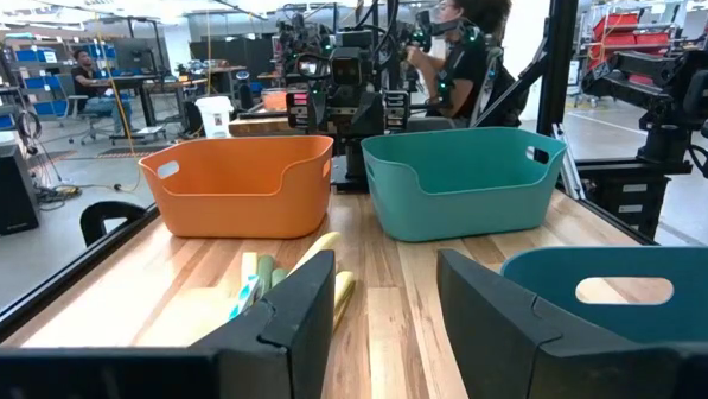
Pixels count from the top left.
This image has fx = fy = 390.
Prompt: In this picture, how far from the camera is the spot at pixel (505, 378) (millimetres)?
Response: about 69 mm

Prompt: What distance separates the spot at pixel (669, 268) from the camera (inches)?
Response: about 10.0 in

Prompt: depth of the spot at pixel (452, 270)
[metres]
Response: about 0.092 m

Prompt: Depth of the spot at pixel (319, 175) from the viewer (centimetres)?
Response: about 56.3 cm

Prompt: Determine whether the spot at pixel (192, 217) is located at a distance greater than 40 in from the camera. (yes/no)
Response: no

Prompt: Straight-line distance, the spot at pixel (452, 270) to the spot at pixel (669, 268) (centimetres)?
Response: about 25.0 cm

